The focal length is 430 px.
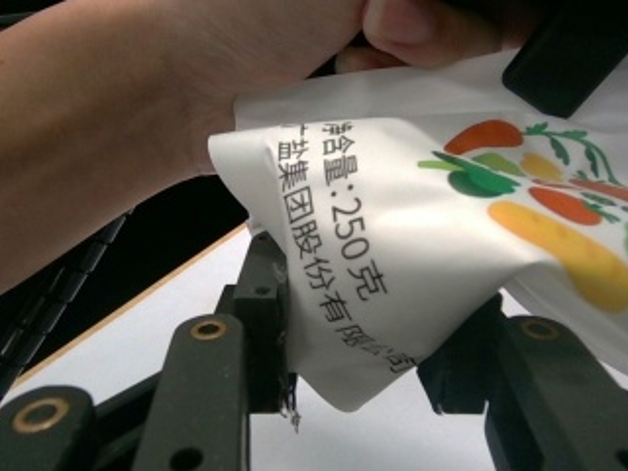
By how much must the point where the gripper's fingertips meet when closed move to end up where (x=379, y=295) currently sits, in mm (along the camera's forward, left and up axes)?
(-37, -3, -4)

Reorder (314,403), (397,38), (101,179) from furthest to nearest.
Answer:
(314,403)
(101,179)
(397,38)

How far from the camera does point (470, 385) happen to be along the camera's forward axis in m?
0.081

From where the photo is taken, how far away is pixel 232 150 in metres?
0.086

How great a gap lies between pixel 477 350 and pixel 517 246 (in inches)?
0.88

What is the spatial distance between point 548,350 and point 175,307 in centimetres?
38.1

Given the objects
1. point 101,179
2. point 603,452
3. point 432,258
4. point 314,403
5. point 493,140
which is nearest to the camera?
point 603,452

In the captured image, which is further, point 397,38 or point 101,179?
point 101,179

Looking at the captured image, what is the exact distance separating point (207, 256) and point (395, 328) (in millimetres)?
437

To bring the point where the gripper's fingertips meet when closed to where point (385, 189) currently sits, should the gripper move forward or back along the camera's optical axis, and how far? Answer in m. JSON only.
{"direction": "back", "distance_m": 0.036}

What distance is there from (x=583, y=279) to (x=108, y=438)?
0.078 meters

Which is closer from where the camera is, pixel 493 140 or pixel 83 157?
pixel 493 140

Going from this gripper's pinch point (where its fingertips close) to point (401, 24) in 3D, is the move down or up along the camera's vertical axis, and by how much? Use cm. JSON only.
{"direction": "up", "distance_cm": 6.9}

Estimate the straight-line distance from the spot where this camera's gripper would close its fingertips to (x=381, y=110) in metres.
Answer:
0.054

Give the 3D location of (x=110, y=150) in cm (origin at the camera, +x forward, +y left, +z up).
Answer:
(14.5, 6.9, 2.9)

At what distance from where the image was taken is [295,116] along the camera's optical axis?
0.142 metres

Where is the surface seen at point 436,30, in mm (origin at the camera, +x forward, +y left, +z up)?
(129, -37, 62)

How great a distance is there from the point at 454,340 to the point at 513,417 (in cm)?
1.6

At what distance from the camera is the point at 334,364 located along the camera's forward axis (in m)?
0.086

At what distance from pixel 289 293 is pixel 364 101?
3.21 inches

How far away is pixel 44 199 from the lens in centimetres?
14.2

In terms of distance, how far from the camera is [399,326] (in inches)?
2.99

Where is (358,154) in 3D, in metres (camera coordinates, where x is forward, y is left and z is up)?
(0.080, -0.008, 0.015)

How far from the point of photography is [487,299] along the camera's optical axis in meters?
0.072

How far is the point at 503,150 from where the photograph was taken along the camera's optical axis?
0.105m

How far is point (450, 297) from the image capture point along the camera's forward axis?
0.234ft
